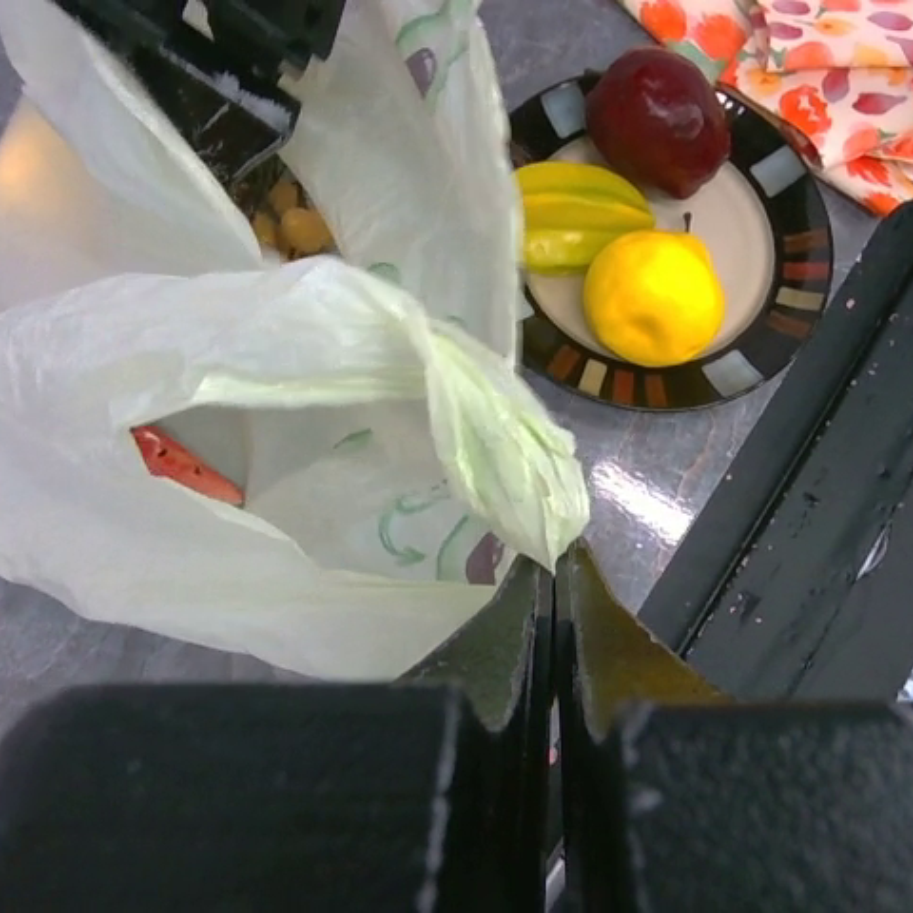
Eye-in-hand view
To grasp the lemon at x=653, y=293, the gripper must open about 7.5 cm.
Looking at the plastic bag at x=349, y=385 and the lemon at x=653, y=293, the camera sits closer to the plastic bag.
